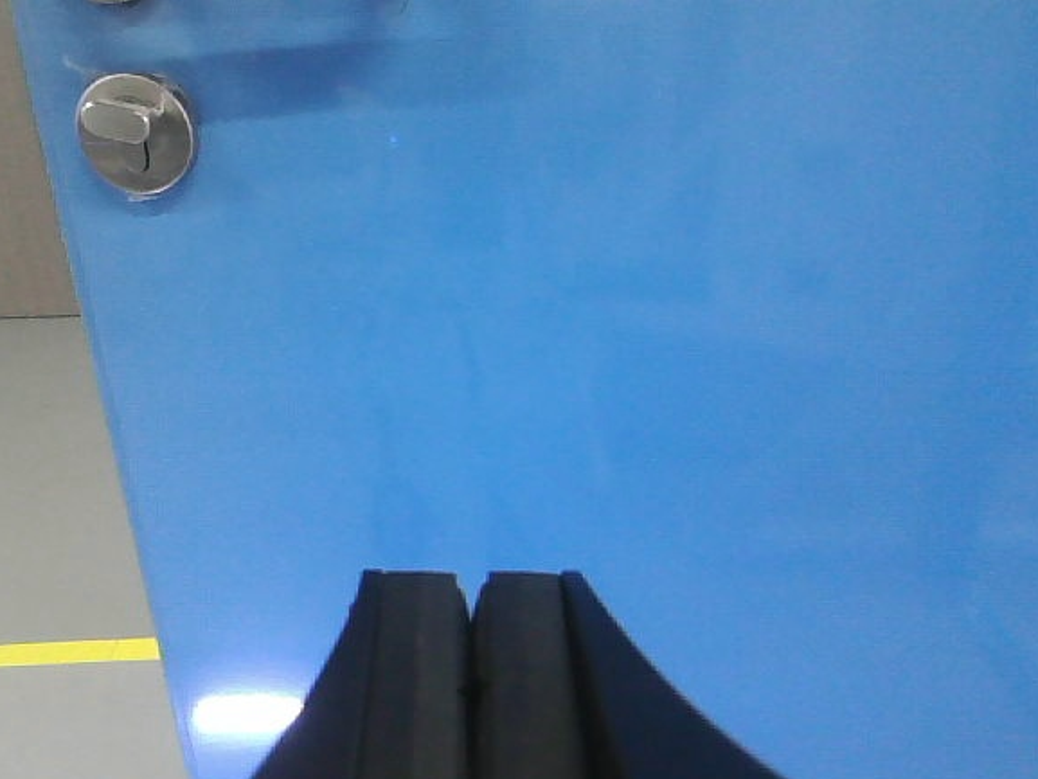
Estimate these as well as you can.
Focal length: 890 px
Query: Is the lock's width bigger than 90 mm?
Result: No
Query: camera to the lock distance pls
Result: Around 388 mm.
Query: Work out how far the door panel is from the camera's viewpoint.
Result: Estimated at 436 mm.
